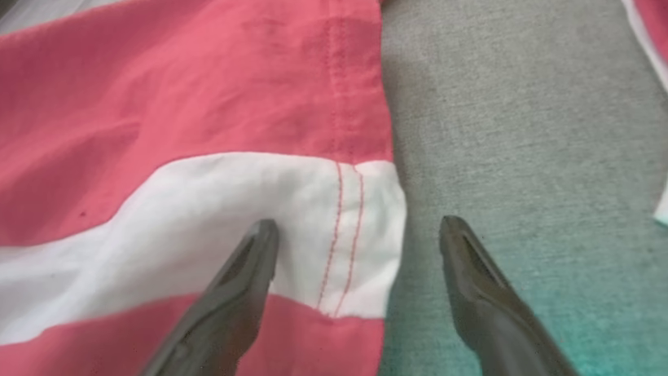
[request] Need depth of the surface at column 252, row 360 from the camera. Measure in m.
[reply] about 0.098 m
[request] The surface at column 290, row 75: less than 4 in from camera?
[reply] no
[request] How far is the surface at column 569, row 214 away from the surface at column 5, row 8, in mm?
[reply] about 3194 mm
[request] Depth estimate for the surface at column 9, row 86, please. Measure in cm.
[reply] about 15.3 cm
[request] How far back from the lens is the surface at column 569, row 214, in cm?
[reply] about 10.4 cm
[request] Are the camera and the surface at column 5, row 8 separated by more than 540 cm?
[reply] no
